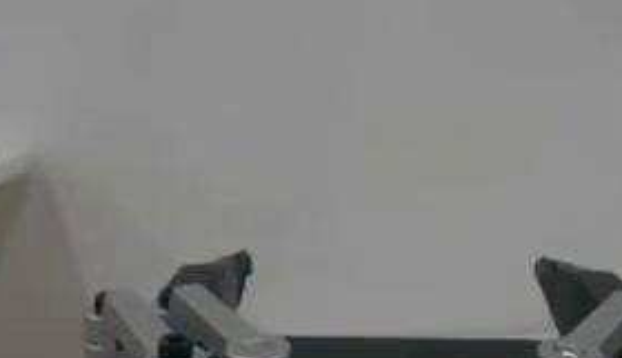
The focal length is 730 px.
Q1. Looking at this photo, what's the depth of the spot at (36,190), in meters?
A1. Roughly 0.710 m from the viewpoint.

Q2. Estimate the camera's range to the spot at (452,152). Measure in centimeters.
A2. Depth: 66.7 cm.

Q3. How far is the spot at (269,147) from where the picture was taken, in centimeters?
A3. Roughly 68.1 cm.

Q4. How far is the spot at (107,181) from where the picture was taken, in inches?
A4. Looks like 27.6 in.

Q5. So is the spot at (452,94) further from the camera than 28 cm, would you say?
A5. yes

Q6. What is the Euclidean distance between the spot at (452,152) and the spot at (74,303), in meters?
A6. Looks like 0.387 m.

